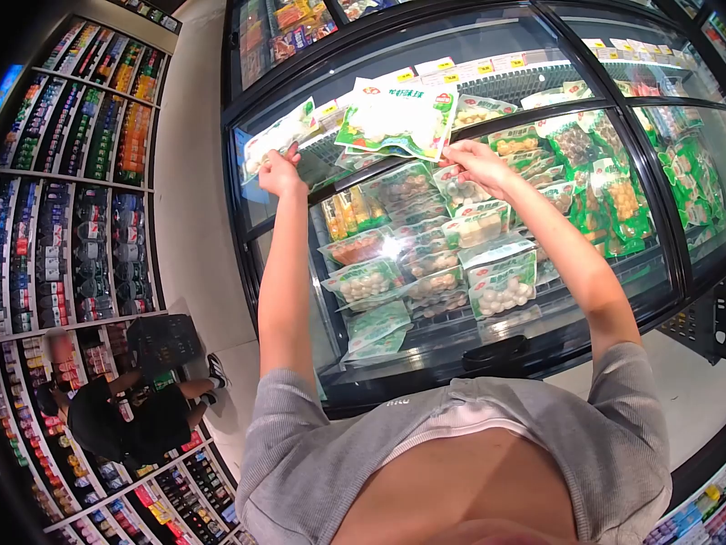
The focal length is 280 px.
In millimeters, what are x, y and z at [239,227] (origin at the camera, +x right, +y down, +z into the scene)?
(-296, -108, 613)

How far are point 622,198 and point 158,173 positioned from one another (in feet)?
9.48

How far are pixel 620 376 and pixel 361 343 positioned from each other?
2.157 ft

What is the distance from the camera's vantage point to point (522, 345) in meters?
0.40

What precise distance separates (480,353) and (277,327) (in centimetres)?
32.8

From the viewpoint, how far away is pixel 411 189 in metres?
0.77

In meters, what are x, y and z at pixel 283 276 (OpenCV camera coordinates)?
(-0.113, 0.004, 0.388)

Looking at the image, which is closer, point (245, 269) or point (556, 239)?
point (556, 239)

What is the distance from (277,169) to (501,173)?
13.89 inches

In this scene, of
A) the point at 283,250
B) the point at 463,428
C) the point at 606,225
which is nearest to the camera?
the point at 463,428

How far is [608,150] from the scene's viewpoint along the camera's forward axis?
521 millimetres

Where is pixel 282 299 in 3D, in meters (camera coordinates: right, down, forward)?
(-0.111, 0.036, 0.373)

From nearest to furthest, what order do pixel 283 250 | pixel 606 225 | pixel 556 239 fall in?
1. pixel 556 239
2. pixel 283 250
3. pixel 606 225

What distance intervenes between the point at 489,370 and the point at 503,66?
69.5 cm

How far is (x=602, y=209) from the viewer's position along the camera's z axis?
0.56 metres

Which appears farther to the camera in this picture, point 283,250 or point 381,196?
point 381,196

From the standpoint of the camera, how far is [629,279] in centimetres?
55.1

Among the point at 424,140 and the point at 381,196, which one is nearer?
the point at 424,140

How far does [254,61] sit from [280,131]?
0.86 meters

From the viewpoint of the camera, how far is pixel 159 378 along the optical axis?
1.51 metres

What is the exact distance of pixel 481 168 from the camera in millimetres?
345

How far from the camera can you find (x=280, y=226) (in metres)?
0.42

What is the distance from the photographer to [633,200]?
50.6 centimetres
